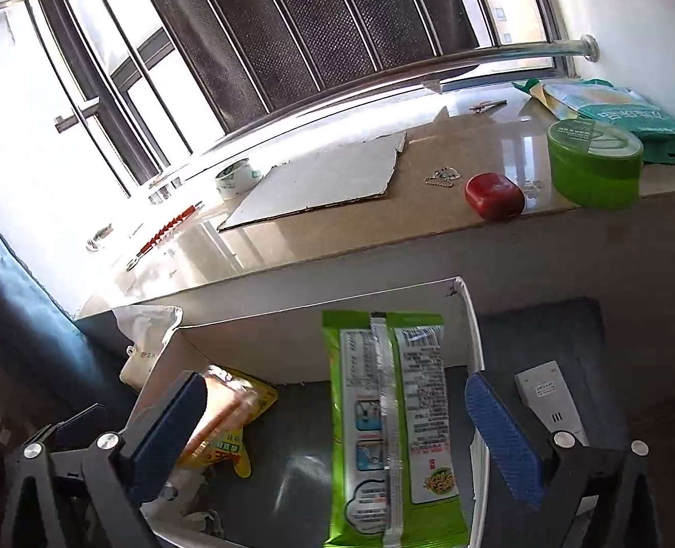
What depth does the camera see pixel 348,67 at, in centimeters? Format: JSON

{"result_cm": 53.3}

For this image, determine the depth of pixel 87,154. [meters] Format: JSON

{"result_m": 0.609}

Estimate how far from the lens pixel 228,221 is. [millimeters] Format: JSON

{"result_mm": 465}

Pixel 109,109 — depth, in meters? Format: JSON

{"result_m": 0.657}

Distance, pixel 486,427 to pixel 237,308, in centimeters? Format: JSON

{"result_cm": 30.1}

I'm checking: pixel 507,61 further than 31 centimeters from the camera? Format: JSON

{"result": true}

